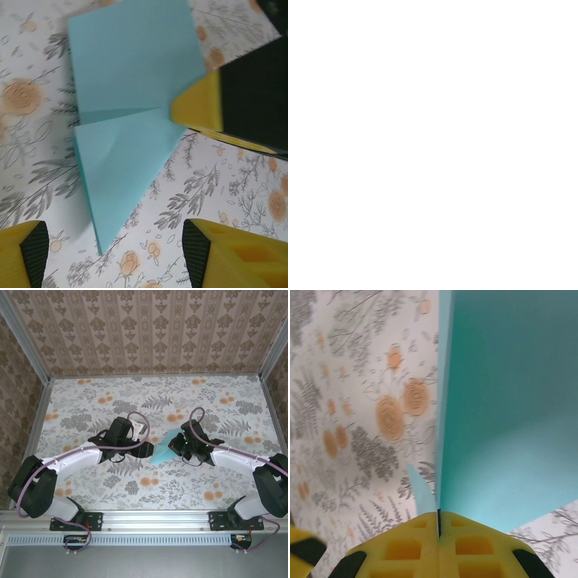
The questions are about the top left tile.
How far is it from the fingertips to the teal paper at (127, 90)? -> 10.8cm.
